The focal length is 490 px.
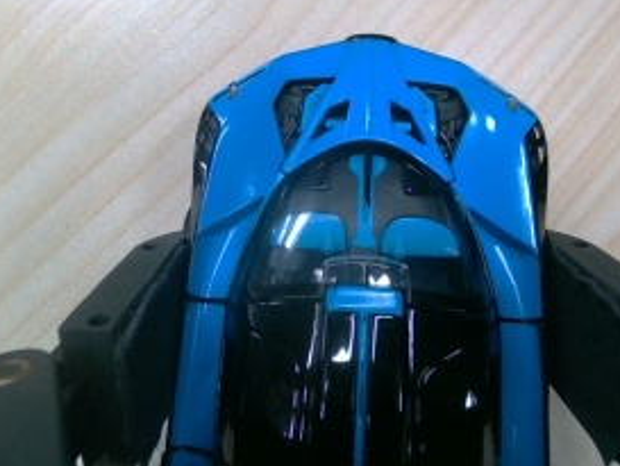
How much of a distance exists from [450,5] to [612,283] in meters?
0.09

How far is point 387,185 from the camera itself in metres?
0.08

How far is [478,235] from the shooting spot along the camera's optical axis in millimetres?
80

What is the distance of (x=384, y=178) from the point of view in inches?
3.22

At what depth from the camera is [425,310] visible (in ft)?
0.25

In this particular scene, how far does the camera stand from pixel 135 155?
0.12 metres

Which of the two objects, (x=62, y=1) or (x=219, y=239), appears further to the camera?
(x=62, y=1)

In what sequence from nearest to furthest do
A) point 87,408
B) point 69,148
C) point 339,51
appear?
1. point 87,408
2. point 339,51
3. point 69,148

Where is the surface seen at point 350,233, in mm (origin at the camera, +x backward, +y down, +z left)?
(-80, 0, -7)

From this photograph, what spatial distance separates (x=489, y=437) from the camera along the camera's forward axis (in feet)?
0.24

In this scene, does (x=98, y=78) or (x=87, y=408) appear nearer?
(x=87, y=408)

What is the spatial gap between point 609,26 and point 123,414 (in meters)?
0.14

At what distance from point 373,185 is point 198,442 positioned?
48mm

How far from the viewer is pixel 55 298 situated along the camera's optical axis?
112 millimetres

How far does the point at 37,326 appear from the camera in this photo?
11.0 centimetres

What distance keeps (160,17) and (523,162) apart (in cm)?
10.2

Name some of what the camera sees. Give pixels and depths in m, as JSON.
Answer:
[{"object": "toy car", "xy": [364, 253], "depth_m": 0.078}]

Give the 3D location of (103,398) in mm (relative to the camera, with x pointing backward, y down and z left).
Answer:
(-63, 21, 27)
